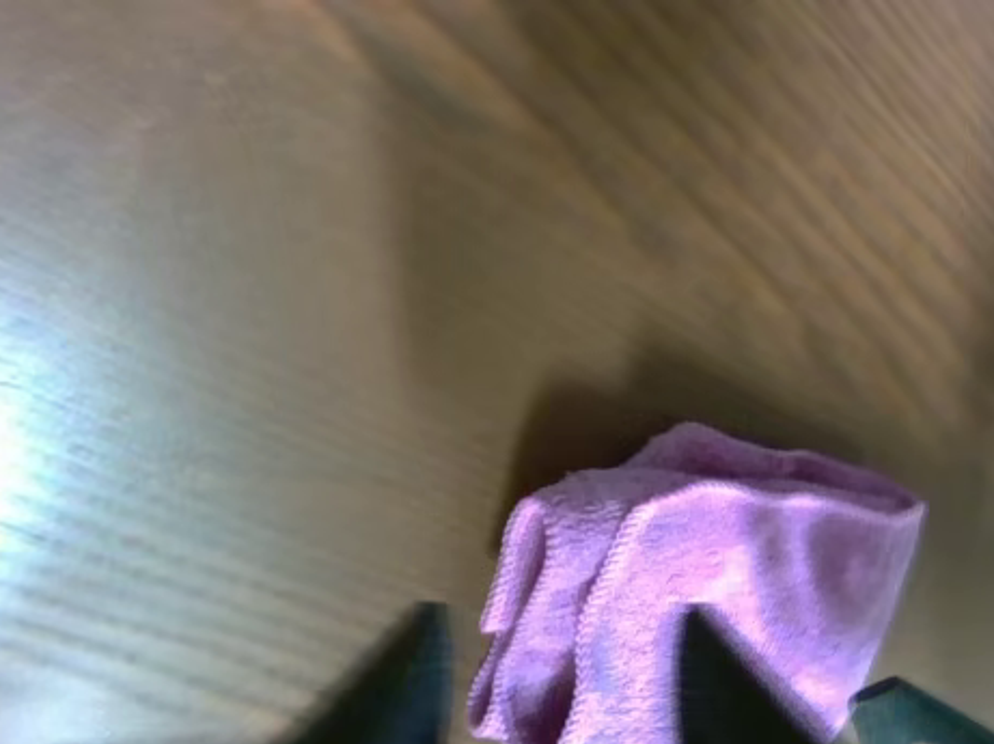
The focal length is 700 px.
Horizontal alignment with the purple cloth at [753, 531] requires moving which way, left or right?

right

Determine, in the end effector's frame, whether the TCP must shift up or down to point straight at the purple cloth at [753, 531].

down

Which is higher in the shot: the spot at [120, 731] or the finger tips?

the finger tips

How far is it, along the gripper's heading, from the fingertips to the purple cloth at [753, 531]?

~3.8 inches

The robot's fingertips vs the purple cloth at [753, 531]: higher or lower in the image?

lower

